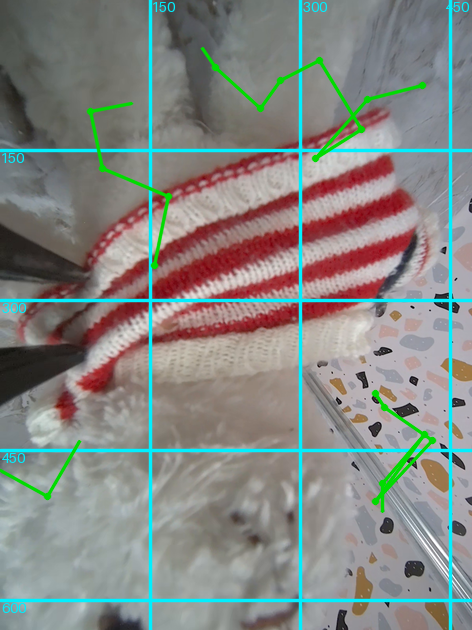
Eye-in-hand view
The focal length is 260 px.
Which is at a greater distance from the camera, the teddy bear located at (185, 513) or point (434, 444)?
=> The more distant is point (434, 444).
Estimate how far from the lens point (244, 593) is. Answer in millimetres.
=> The depth is 62 millimeters.
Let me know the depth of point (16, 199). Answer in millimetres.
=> Roughly 155 millimeters.
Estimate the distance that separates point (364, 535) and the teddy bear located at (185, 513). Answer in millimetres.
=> 780 millimeters
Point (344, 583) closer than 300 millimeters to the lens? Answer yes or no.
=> No
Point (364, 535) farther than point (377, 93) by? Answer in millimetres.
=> by 421 millimeters
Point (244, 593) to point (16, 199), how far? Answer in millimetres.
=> Close to 207 millimeters.
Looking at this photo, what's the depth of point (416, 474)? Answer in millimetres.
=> Depth: 624 millimeters.
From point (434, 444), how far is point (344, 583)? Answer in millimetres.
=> approx 343 millimeters
